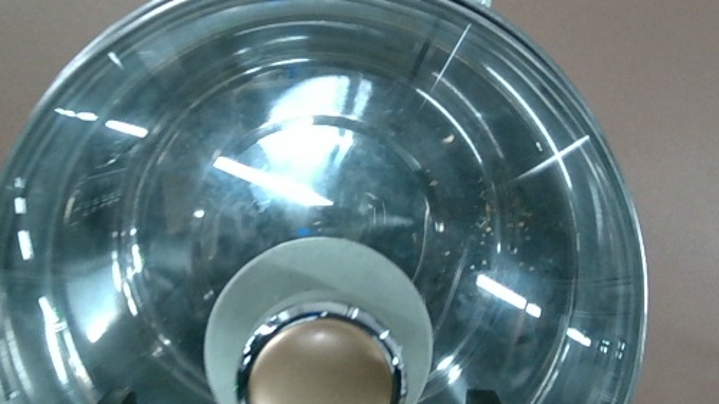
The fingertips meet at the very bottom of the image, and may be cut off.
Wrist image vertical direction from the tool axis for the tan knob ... Up
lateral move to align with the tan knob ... Right 6 mm
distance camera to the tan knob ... 142 mm
